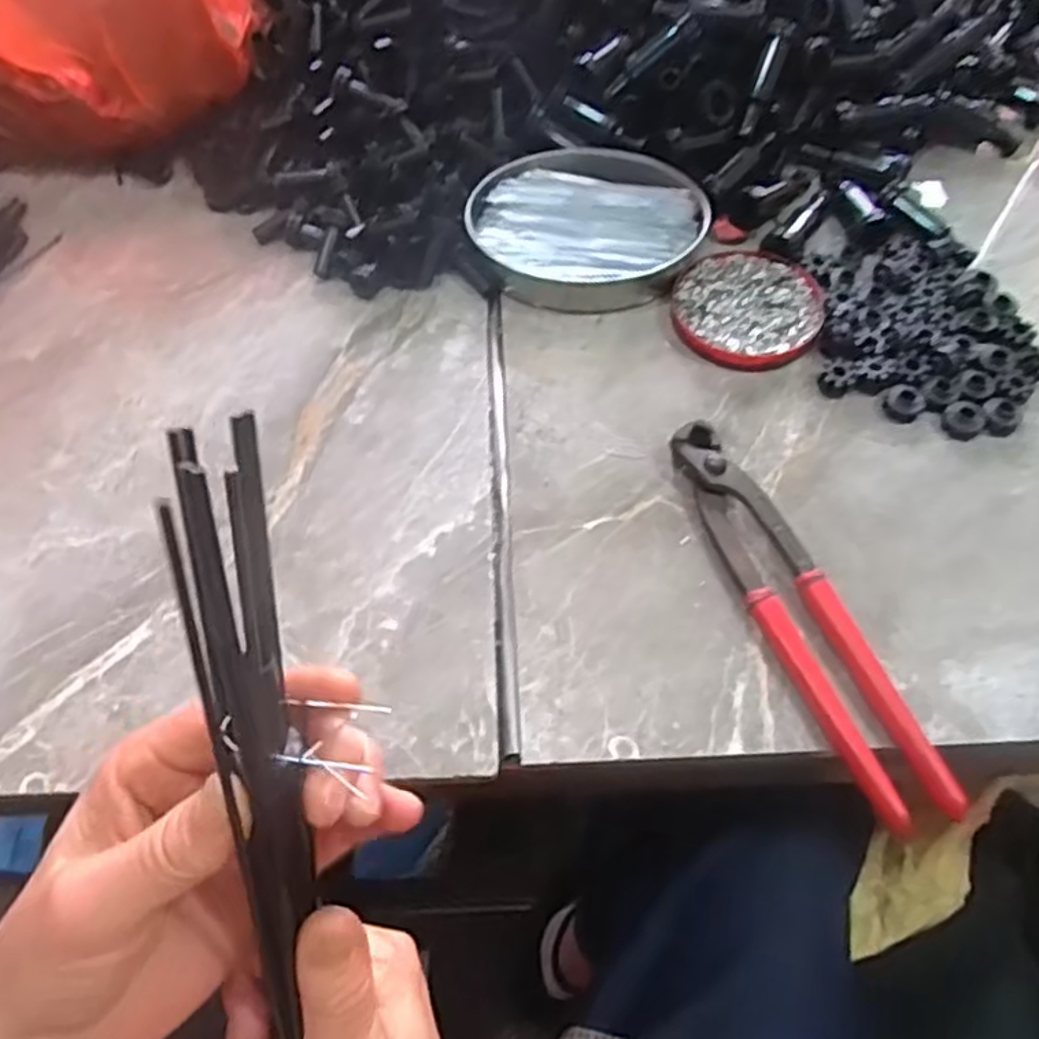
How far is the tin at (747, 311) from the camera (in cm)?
47.5
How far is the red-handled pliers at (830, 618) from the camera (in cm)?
38.4
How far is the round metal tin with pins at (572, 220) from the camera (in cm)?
50.4
